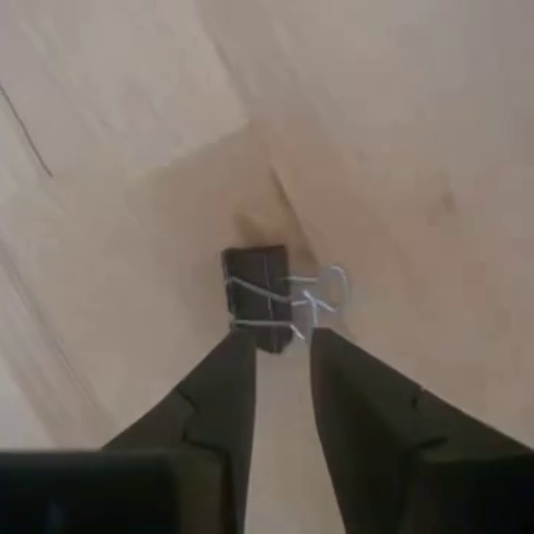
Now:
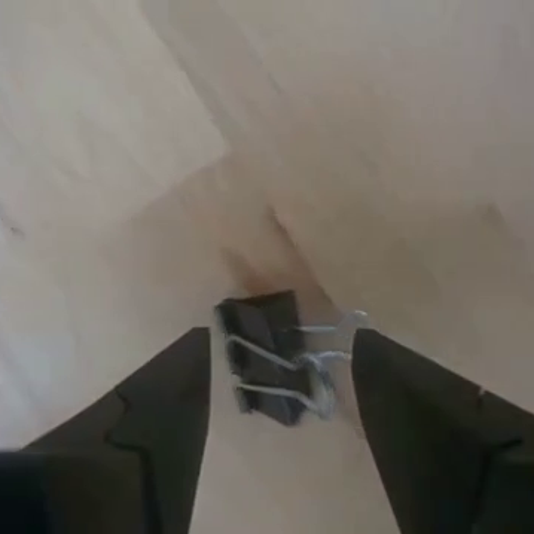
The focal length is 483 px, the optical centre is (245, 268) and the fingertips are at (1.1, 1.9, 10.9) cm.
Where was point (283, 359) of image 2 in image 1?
[276, 294]
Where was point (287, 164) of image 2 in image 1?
[293, 141]
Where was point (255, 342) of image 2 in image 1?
[252, 283]
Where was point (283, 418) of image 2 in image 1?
[270, 347]
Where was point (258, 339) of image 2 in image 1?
[255, 280]
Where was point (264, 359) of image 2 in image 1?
[259, 296]
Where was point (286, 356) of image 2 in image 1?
[278, 292]
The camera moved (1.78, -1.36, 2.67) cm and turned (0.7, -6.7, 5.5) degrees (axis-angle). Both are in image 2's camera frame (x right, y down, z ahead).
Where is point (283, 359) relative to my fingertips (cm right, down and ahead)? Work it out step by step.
In image 1: (276, 294)
Lens distortion: small
Corrected for the turn = (276, 294) rotated by (-0.7, 6.7, -5.5) degrees = (336, 294)
Shift in y = 294 - 359 = -65 px
Pixels from centre = 294 - 268 = 26 px
Depth = (focal length × move down - pixels from centre × move ahead) / shift = (483 × (-1.36) - 26 × 2.67) / (-65) = (-656.88 - 69.42) / (-65) = -726.3 / (-65) = 11.2 cm
Right of the camera = (x - centre x) × depth / focal length = (283 - 245) × 11.2 / 483 = 0.9 cm
Down from the camera = (y - centre y) × depth / focal length = (359 - 268) × 11.2 / 483 = 2.1 cm
From the fingertips = (right, down, depth) - fingertips = (0.9, 2.1, 11.2) - (1.1, 1.9, 10.9) = (-0.2, 0.2, 0.3) cm
If I closed now, would that point be between the fingertips? yes
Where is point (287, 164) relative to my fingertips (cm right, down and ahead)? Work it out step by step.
In image 1: (293, 141)
Lens distortion: small
Corrected for the turn = (293, 141) rotated by (-0.7, 6.7, -5.5) degrees = (338, 138)
Shift in x = 338 - 287 = 51 px
Pixels from centre = 338 - 245 = 93 px
Depth = (focal length × move right - pixels from centre × move ahead) / shift = (483 × 1.78 - 93 × 2.67) / 51 = (859.74 - 248.31) / 51 = 611.43 / 51 = 12.0 cm
Right of the camera = (x - centre x) × depth / focal length = (287 - 245) × 12.0 / 483 = 1.0 cm
Down from the camera = (y - centre y) × depth / focal length = (164 - 268) × 12.0 / 483 = -2.6 cm
From the fingertips = (right, down, depth) - fingertips = (1.0, -2.6, 12.0) - (1.1, 1.9, 10.9) = (-0.1, -4.5, 1.1) cm
If I closed now, would that point be between the fingertips? no
